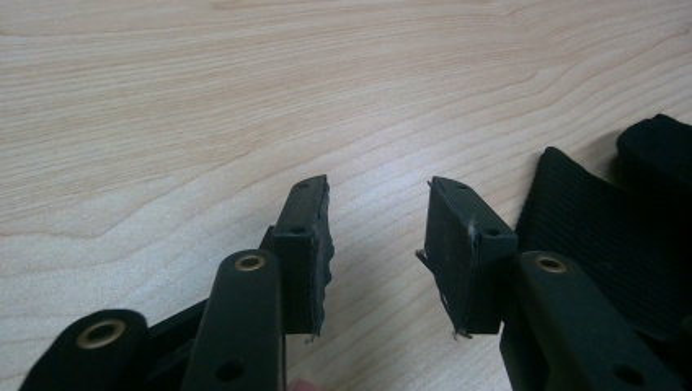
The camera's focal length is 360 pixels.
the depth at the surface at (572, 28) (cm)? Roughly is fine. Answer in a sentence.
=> The surface at (572, 28) has a depth from the camera of 23 centimeters.
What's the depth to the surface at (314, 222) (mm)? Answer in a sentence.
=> The surface at (314, 222) is at a depth of 81 millimeters.
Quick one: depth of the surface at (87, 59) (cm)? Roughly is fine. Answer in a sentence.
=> From the viewpoint of this photo, the surface at (87, 59) is 15 centimeters away.
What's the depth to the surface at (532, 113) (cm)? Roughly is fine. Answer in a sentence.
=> In this image, the depth of the surface at (532, 113) is roughly 18 centimeters.
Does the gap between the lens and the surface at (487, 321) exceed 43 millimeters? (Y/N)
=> Y.
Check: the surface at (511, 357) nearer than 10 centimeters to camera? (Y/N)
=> Y.
